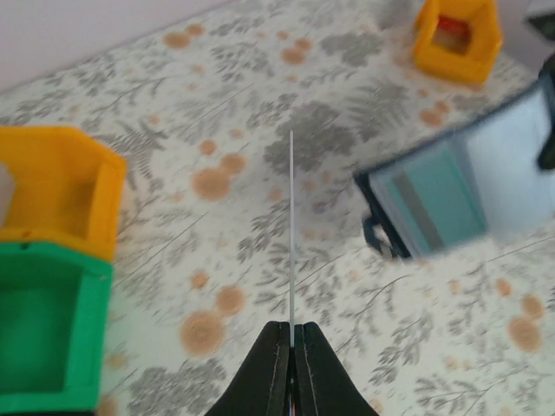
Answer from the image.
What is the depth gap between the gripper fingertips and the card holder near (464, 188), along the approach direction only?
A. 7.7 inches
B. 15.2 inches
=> A. 7.7 inches
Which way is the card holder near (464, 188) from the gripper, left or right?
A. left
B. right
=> B. right
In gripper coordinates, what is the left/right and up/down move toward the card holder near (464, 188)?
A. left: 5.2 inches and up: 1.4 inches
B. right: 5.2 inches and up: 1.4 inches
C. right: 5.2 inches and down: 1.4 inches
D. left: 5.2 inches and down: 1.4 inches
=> C. right: 5.2 inches and down: 1.4 inches
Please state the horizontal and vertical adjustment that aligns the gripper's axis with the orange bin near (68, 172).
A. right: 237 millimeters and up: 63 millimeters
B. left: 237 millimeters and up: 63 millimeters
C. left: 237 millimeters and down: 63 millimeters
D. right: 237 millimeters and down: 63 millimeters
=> C. left: 237 millimeters and down: 63 millimeters
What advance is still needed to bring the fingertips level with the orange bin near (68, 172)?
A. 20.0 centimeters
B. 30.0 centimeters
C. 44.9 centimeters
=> B. 30.0 centimeters
